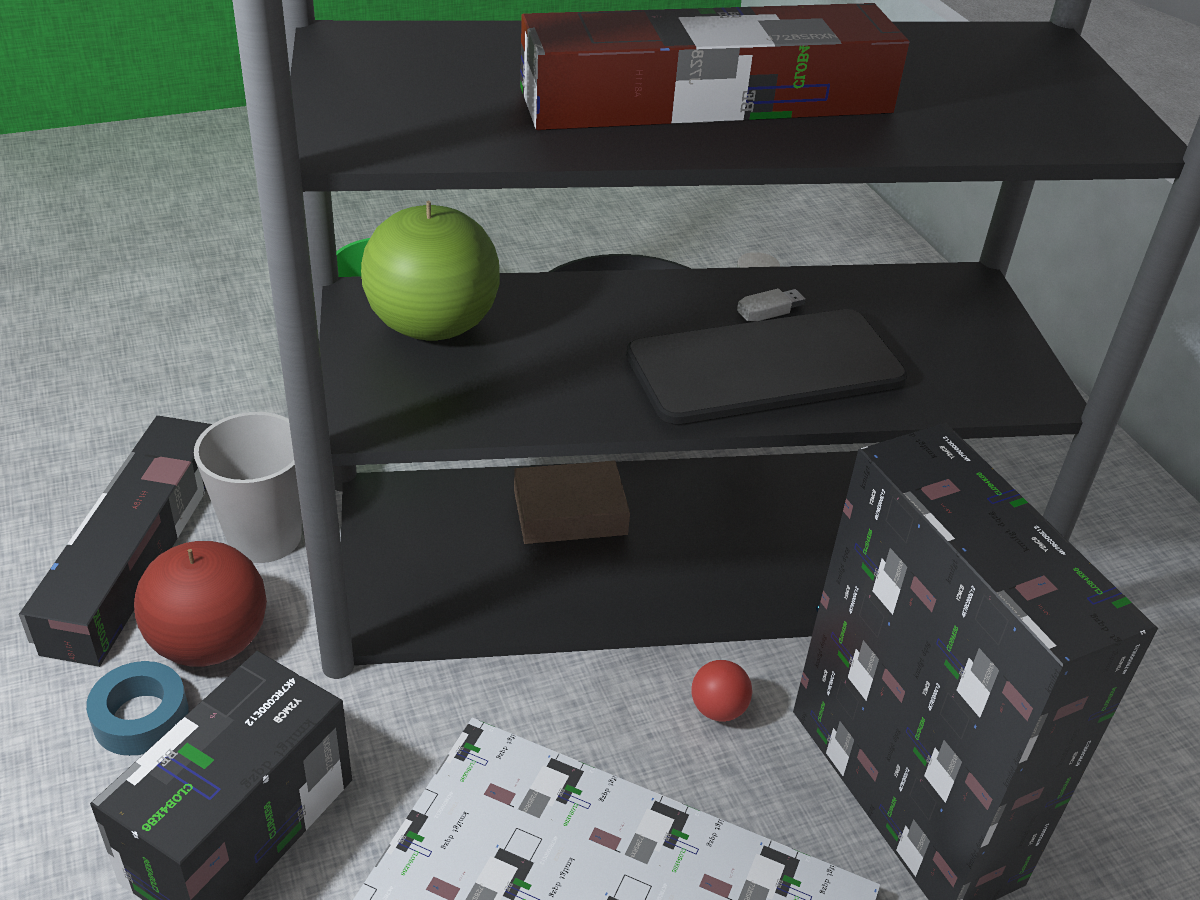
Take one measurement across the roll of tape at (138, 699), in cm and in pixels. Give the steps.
Real size: about 5.7 cm
Edges: (96, 739), (172, 669)
Apparent size = sqrt((172 - 96)^2 + (739 - 669)^2) = 103 px
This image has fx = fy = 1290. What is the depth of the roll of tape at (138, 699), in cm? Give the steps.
Distance from the camera = focal length * real size / apparent size = 1290 * 5.7 / 103 = 71.4 cm
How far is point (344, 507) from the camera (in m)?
0.89
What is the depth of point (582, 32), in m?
0.61
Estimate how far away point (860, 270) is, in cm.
85.0
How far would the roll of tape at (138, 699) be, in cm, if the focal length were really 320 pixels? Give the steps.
Distance from the camera = focal length * real size / apparent size = 320 * 5.7 / 103 = 17.7 cm
